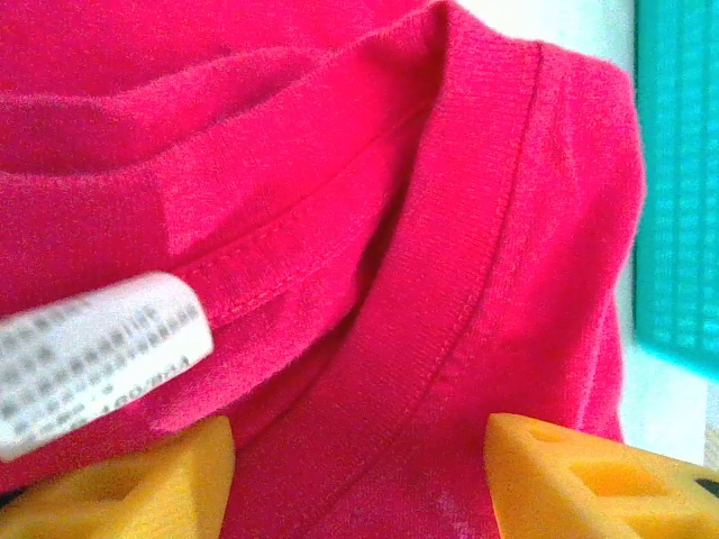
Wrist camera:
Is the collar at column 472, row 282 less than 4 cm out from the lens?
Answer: no
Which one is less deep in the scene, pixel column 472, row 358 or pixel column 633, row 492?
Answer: pixel column 633, row 492
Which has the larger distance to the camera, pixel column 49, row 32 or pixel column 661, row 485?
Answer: pixel column 49, row 32
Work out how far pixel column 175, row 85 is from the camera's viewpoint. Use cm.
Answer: 8.4
